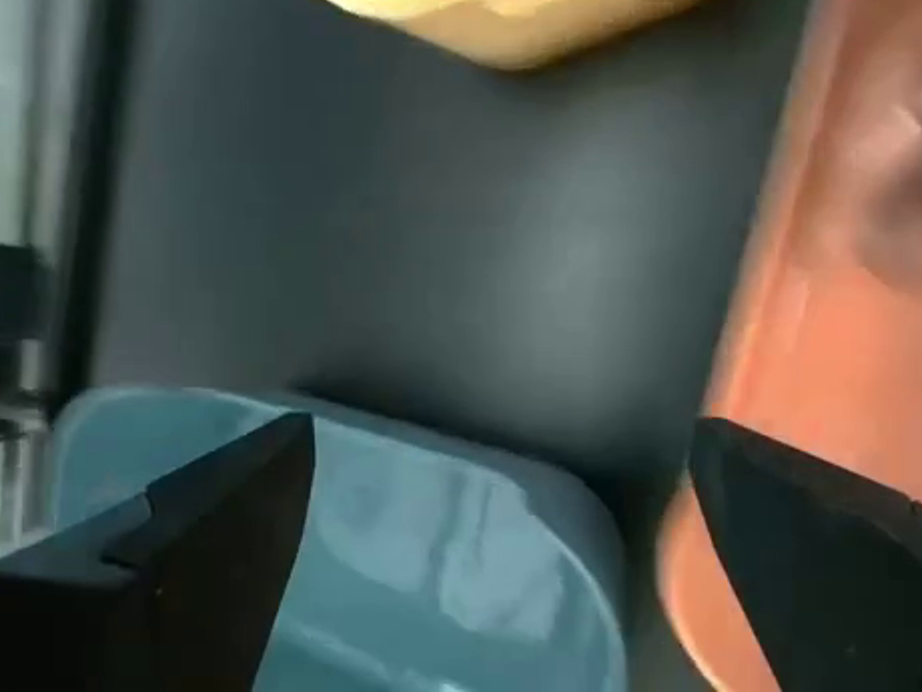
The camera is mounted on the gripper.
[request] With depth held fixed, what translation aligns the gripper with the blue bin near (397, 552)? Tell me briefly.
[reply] Shift it 39 mm to the left and 195 mm down.
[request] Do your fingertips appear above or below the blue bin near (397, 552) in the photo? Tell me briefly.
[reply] In the photo, the fingertips are above the blue bin near (397, 552).
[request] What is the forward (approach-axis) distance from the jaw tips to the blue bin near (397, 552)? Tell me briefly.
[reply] Still 221 mm.
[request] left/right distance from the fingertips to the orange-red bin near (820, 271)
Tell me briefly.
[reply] About 156 mm to the right.
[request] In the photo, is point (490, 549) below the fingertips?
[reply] Yes.
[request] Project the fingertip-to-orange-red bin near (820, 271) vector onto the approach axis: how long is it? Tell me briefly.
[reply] The orange-red bin near (820, 271): 185 mm.
